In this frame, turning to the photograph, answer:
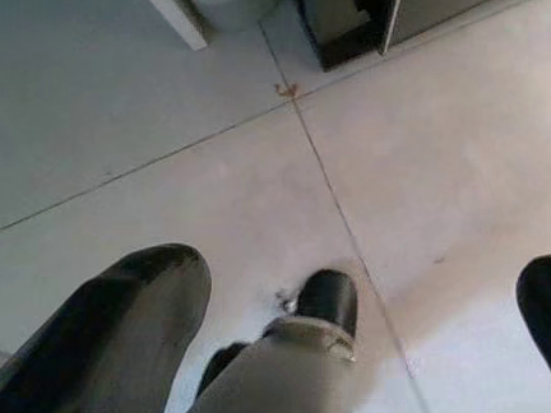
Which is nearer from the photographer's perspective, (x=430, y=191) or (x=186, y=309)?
(x=186, y=309)

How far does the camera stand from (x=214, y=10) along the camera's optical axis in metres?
0.569

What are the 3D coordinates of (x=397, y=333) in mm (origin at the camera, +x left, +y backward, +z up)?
(-145, -597, -151)

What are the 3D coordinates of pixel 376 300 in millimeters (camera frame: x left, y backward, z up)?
(-121, -602, -112)

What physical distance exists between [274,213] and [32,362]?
562 mm

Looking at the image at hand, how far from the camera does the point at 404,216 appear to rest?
0.600 meters

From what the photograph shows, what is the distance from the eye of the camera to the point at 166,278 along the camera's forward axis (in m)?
0.088

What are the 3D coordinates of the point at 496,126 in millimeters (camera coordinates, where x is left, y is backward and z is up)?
(-261, -584, 94)

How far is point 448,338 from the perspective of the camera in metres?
0.588

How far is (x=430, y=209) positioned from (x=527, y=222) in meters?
0.115

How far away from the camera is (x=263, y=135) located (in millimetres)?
630

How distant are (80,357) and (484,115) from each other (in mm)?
600

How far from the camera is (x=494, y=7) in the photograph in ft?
1.904

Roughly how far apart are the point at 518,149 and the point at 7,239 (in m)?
0.645

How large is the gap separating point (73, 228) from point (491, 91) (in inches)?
21.26

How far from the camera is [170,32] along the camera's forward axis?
649 mm

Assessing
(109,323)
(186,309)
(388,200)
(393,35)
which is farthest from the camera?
(388,200)

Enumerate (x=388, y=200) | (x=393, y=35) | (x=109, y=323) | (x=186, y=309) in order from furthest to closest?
(x=388, y=200) > (x=393, y=35) > (x=186, y=309) > (x=109, y=323)

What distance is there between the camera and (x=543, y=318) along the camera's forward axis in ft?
0.303

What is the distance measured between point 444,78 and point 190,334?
1.854ft

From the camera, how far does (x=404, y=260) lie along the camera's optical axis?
0.599 metres

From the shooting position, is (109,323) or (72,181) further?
(72,181)
